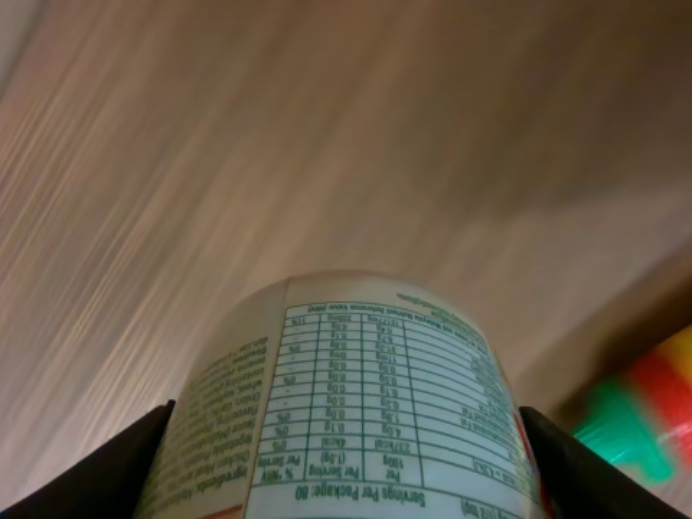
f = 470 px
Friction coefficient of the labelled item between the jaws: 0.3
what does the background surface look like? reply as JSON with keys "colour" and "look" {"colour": "brown", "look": "wood-grain"}
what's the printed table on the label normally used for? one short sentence It tells people the nutritional content of the product per serving and per 100g.
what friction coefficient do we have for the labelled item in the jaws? 0.3
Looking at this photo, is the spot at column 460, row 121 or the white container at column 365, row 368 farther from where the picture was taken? The more distant is the spot at column 460, row 121.
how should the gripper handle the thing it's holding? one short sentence Keep a steady, moderate grip on its sides so it doesn't slip or get crushed.
